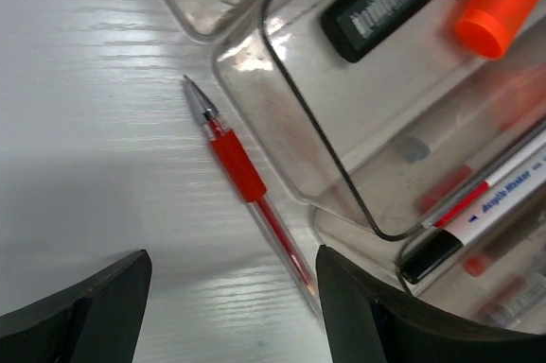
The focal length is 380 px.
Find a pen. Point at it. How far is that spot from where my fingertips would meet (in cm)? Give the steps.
Where the fingertips would meet: at (231, 257), depth ≈ 14.9 cm
Pen: at (225, 144), depth ≈ 14.4 cm
Forward = object depth - fingertip depth = 14.4 - 14.9 = -0.5 cm
Right of the fingertips ≈ -0.2 cm
Down from the fingertips ≈ -4.4 cm
Distance = √(forward² + right² + down²) = √((-0.5)² + (-0.2)² + (-4.4)²) = 4.4 cm
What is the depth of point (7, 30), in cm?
12.5
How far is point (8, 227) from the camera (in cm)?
13.7
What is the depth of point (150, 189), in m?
0.15
